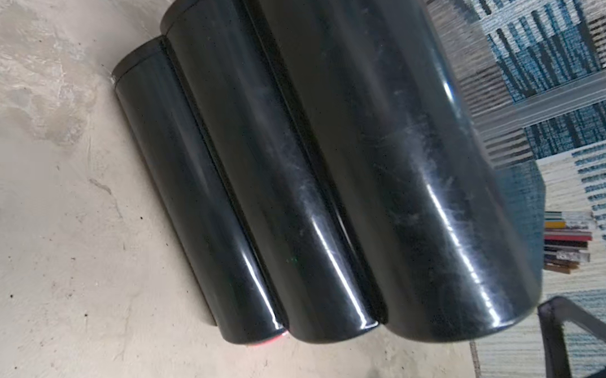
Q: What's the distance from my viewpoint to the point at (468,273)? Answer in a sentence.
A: The range from the camera to the point at (468,273) is 18.5 cm.
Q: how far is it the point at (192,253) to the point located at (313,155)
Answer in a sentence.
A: distance from the point at (192,253) to the point located at (313,155) is roughly 10.6 cm
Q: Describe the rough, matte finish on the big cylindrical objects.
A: Their finish is actually smooth and shiny.
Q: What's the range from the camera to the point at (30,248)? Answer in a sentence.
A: The z-distance from the camera to the point at (30,248) is 17.7 cm.
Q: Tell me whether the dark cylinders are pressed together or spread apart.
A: They are lined up side by side, pressed close together.
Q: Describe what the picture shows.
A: Three glossy black cylindrical shapes sit side by side on a pale, stained surface, with a blue and white patterned fabric or mat and a bunch of thin coloured sticks at the right.
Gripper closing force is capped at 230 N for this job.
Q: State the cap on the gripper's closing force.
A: The closing force is capped at 230 N.
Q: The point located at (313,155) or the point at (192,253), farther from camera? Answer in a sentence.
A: Comparing the point at (192,253) and the point located at (313,155), the more distant object is the point at (192,253).
